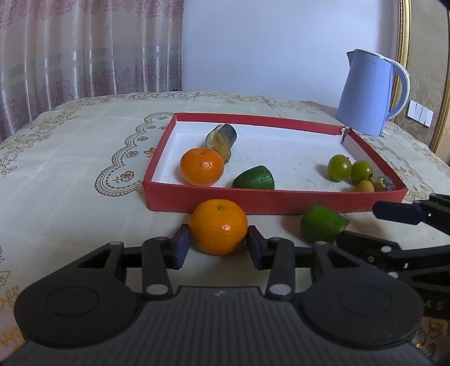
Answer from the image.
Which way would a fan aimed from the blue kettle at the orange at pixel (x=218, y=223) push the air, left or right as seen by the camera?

Left.

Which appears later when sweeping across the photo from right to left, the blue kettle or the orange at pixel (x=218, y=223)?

The orange.

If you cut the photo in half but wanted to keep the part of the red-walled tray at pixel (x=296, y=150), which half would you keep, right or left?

Right.

